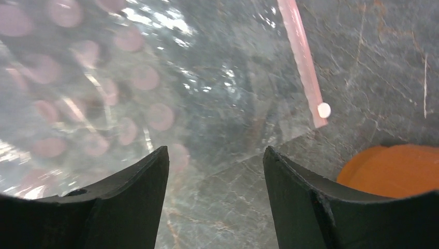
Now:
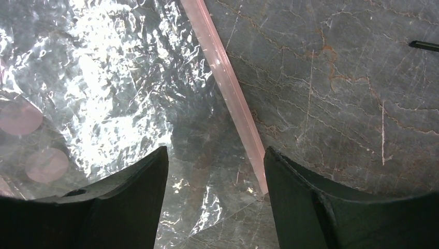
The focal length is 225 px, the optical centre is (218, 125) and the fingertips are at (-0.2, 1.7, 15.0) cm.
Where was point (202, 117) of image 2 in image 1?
[268, 53]
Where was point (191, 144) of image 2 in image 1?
[257, 77]
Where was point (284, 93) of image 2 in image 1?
[338, 40]
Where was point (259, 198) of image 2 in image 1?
[310, 136]
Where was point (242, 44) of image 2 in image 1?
out of view
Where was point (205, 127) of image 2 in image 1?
[270, 63]
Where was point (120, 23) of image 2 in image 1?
out of view
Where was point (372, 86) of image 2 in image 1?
[416, 41]
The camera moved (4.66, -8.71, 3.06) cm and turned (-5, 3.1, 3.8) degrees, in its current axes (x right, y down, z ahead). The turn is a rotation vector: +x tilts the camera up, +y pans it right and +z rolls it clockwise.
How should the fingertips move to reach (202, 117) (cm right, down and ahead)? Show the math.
Same point in image 1: (268, 53)
Lens distortion: small
Corrected for the turn = (268, 53) rotated by (5, -3.1, -3.8) degrees = (251, 29)
Disparity in y = 29 - 117 = -88 px
Pixels from centre = 29 - 125 = -96 px
Depth = (focal length * move down - pixels from centre * move ahead) / disparity = (225 * (-8.71) - (-96) * 3.06) / (-88) = (-1959.75 - (-293.76)) / (-88) = -1665.99 / (-88) = 18.9 cm
Right of the camera = (x - centre x) * depth / focal length = (202 - 218) * 18.9 / 225 = -1.3 cm
Down from the camera = (y - centre y) * depth / focal length = (117 - 125) * 18.9 / 225 = -0.7 cm
From the fingertips = (right, down, depth) - fingertips = (-1.3, -0.7, 18.9) - (-0.2, 1.7, 15.0) = (-1.1, -2.4, 3.9) cm
Between the fingers? no
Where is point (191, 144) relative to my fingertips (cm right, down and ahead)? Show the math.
Same point in image 1: (257, 77)
Lens distortion: small
Corrected for the turn = (257, 77) rotated by (5, -3.1, -3.8) degrees = (241, 54)
Disparity in y = 54 - 144 = -90 px
Pixels from centre = 54 - 125 = -71 px
Depth = (focal length * move down - pixels from centre * move ahead) / disparity = (225 * (-8.71) - (-71) * 3.06) / (-90) = (-1959.75 - (-217.26)) / (-90) = -1742.49 / (-90) = 19.4 cm
Right of the camera = (x - centre x) * depth / focal length = (191 - 218) * 19.4 / 225 = -2.3 cm
Down from the camera = (y - centre y) * depth / focal length = (144 - 125) * 19.4 / 225 = 1.6 cm
From the fingertips = (right, down, depth) - fingertips = (-2.3, 1.6, 19.4) - (-0.2, 1.7, 15.0) = (-2.1, -0.1, 4.4) cm
Between the fingers? no
